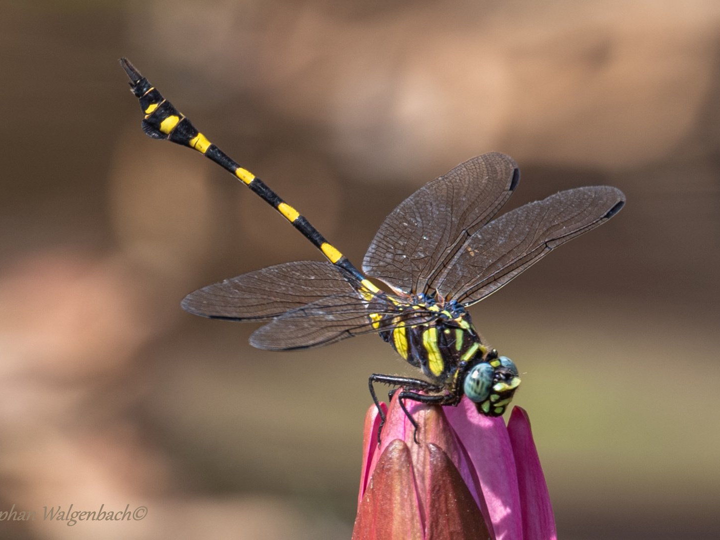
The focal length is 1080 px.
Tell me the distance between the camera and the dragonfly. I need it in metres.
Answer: It's about 0.162 m away.
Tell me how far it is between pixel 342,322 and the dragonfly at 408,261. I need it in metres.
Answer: 0.025 m or so.
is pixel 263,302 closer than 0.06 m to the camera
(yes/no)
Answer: No
